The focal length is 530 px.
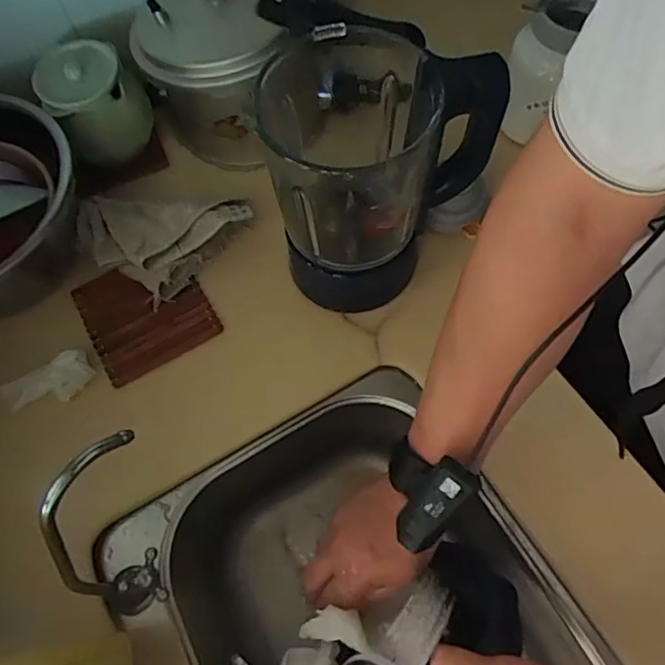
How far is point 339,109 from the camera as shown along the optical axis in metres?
0.690

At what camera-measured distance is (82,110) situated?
0.602m

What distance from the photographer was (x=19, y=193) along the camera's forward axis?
56.8 centimetres

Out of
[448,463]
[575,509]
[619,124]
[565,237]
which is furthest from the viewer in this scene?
[575,509]

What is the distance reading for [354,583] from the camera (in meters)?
0.416

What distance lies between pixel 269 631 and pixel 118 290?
0.446 metres

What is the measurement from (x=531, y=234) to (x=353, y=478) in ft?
1.530

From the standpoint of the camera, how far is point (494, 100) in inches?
17.06

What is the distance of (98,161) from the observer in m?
0.662

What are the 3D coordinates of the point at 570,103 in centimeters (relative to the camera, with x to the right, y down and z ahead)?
(12.5, -12.0, 27.8)

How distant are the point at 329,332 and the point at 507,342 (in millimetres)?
276

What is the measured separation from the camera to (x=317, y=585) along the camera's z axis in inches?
17.28

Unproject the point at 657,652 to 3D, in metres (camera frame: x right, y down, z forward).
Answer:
(0.276, 0.271, 0.450)

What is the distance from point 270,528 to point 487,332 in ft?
1.459

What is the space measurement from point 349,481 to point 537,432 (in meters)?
0.263

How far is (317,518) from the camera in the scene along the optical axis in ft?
2.264

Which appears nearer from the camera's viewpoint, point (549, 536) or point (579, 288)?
point (579, 288)

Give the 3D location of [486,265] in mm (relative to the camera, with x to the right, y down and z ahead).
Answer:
(98, -43, 340)

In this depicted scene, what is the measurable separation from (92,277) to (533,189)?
0.497m

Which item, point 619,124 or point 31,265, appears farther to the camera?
point 31,265

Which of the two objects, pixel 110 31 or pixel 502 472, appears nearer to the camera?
pixel 502 472

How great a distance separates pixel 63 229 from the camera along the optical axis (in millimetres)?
599

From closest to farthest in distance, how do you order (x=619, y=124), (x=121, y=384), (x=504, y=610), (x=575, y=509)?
1. (x=619, y=124)
2. (x=504, y=610)
3. (x=575, y=509)
4. (x=121, y=384)
